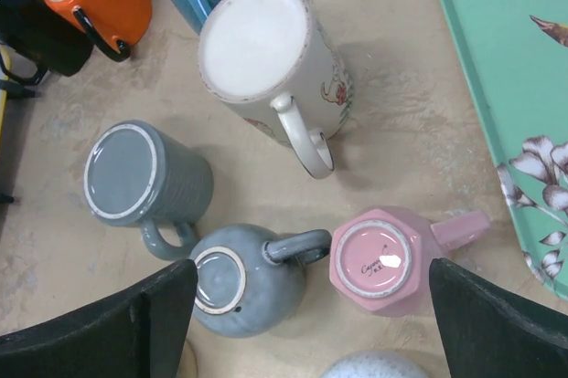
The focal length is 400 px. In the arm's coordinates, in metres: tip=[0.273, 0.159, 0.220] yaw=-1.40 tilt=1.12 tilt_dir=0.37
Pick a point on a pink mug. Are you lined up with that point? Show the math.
Pink mug: pixel (375, 261)
Where the gripper would land if lowered vertically: (377, 278)
Error right in the picture ≈ -0.001 m
Error up in the picture ≈ 0.009 m
Picture right, in the arm's axes = (cos(yaw), sin(yaw)) = (cos(-1.40), sin(-1.40)) = (0.170, -0.985)
Picture up, in the arm's axes = (-sin(yaw), cos(yaw)) = (0.985, 0.170)
Move = error right * picture right + error up * picture up = -0.001 * (0.170, -0.985) + 0.009 * (0.985, 0.170) = (0.009, 0.003) m
Goal = tip + move = (0.273, 0.159) + (0.009, 0.003) = (0.282, 0.162) m
Length of the move = sqrt(0.009^2 + 0.003^2) = 0.009 m
Lined up (within 0.02 m)? 0.009 < 0.02, so yes
